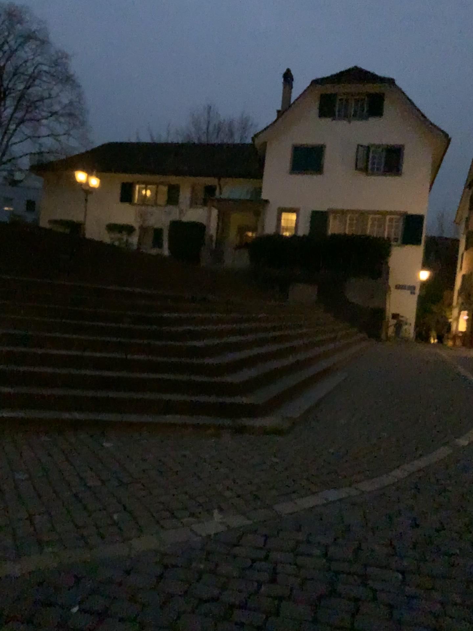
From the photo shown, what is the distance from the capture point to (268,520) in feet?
10.5

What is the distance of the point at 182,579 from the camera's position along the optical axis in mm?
2482

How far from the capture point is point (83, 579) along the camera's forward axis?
2.42m

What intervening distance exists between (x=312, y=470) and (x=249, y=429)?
1.00m

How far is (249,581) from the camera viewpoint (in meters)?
2.50

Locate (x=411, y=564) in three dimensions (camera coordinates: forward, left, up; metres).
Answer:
(2.77, -0.92, -1.34)

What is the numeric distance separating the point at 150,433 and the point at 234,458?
848 mm

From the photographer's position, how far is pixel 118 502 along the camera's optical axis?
3252 mm

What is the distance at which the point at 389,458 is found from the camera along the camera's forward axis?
4609 mm

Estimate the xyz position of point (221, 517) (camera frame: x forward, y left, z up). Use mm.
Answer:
(3178, 84, -1262)

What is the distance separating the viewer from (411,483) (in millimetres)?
4086

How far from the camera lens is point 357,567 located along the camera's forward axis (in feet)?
8.83

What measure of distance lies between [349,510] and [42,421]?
271 cm

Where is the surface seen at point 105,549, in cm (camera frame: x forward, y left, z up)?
(270, 67, -124)

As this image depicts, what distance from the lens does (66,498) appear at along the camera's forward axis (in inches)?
128
